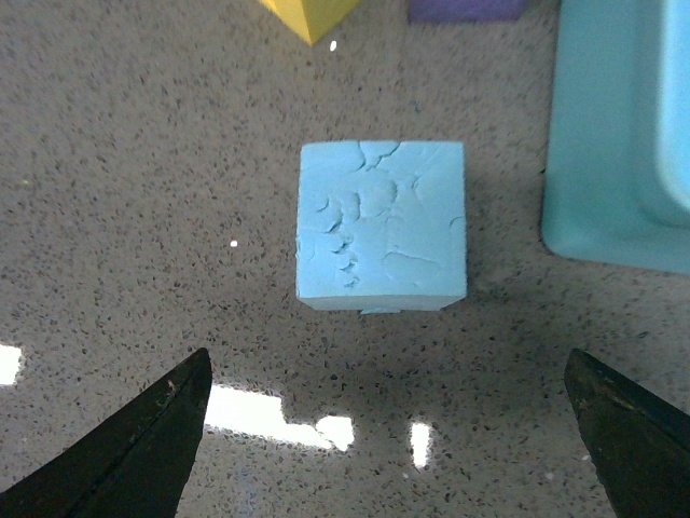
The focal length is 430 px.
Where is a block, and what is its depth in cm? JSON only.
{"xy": [383, 223], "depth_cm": 14.9}
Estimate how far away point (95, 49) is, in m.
0.234
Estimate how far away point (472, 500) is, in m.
0.186
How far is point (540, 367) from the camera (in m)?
0.193
